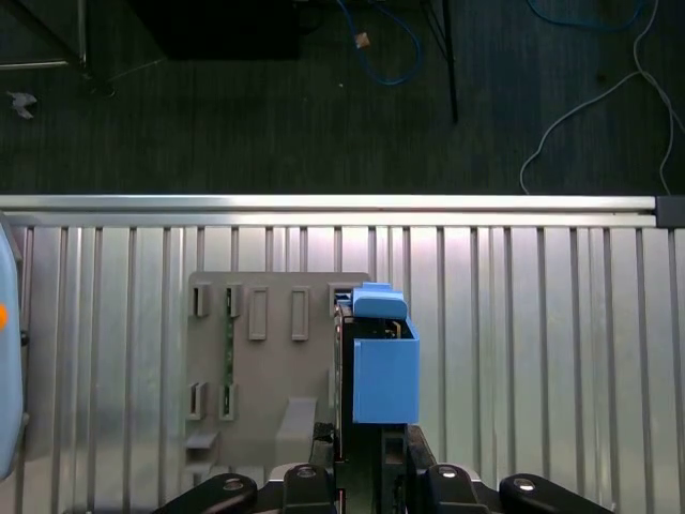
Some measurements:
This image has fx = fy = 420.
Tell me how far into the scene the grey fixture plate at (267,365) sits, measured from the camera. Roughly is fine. Approximately 47 centimetres
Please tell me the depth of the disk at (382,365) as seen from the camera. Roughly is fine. Approximately 13 centimetres
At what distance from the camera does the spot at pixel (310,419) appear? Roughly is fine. Approximately 40 centimetres
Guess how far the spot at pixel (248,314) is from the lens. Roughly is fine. Approximately 47 centimetres
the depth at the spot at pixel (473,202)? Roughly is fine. Approximately 50 centimetres
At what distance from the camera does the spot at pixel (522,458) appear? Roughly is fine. Approximately 48 centimetres
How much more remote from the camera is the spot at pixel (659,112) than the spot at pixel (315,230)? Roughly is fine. Approximately 88 centimetres
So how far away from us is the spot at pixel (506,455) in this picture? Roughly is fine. Approximately 48 centimetres
